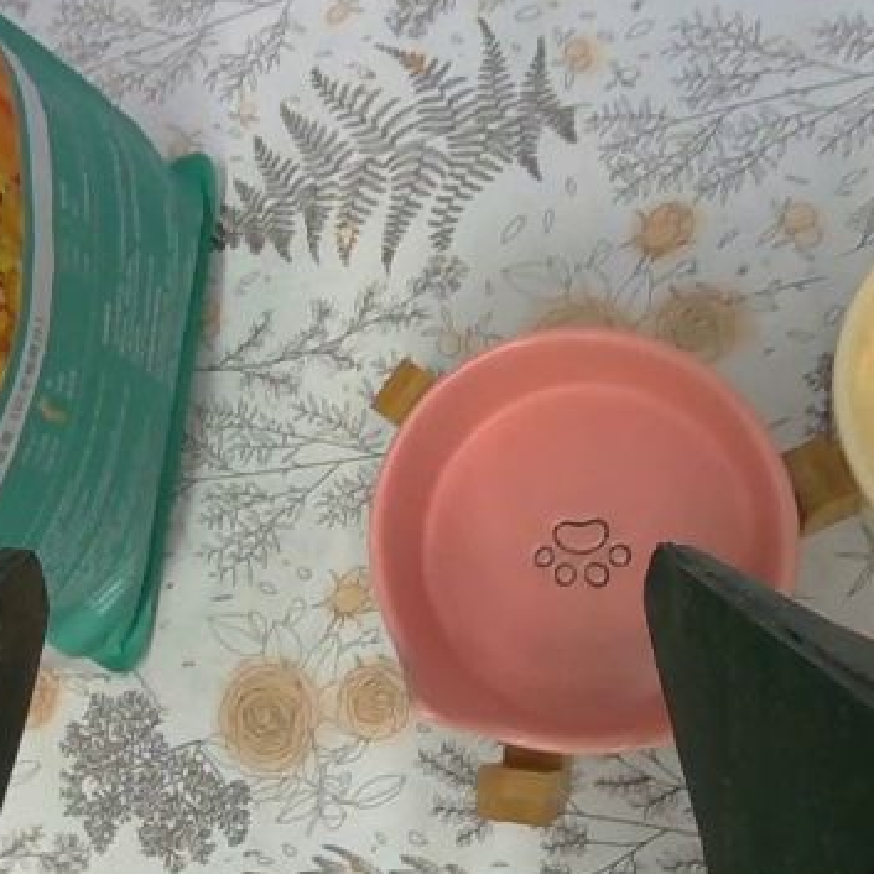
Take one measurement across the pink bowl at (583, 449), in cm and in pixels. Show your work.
Physical size ≈ 12.5 cm
Edges: (370, 540), (798, 540)
Size in pixels = 798 - 370 = 428 px
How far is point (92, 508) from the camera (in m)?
0.35
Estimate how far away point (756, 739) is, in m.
0.11
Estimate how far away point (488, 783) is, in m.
0.32
